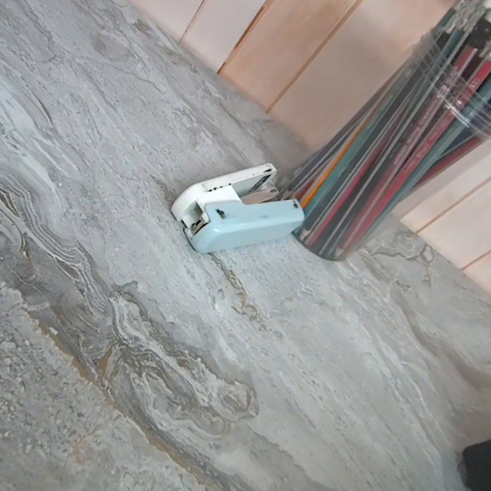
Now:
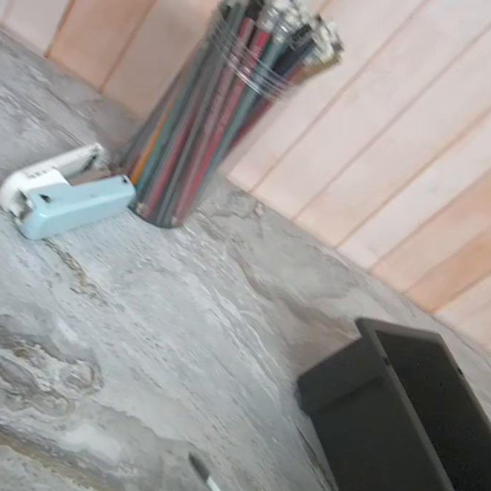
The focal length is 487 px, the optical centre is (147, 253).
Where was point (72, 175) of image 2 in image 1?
[243, 193]
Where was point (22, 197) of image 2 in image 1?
[197, 209]
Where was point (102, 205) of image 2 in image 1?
[271, 227]
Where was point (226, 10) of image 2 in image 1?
[441, 37]
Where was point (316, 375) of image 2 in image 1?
[489, 451]
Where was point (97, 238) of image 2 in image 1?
[260, 260]
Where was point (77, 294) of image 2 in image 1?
[237, 314]
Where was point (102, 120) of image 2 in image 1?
[270, 141]
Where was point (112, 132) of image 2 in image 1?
[280, 154]
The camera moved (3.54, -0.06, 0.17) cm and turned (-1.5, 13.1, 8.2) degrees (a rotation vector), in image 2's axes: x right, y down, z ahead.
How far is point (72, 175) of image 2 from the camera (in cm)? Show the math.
Same point in image 1: (243, 193)
Lens distortion: small
Without the rotation = (243, 193) rotated by (1.5, -13.1, -8.2) degrees = (121, 176)
Parallax in x = 121 − 72 = 49 px
Pixels from centre = 121 − 147 = -26 px
Depth = (focal length × move right − pixels from centre × move ahead) / parallax = (487 × 3.54 − (-26) × 0.17) / 49 = (1723.98 − (-4.42)) / 49 = 1728.4 / 49 = 35.3 cm
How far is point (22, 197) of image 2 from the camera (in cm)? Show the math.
Same point in image 1: (197, 209)
Lens distortion: small
Without the rotation = (197, 209) rotated by (1.5, -13.1, -8.2) degrees = (78, 197)
Parallax in x = 78 − 22 = 56 px
Pixels from centre = 78 − 147 = -69 px
Depth = (focal length × move right − pixels from centre × move ahead) / parallax = (487 × 3.54 − (-69) × 0.17) / 56 = (1723.98 − (-11.73)) / 56 = 1735.71 / 56 = 31.0 cm
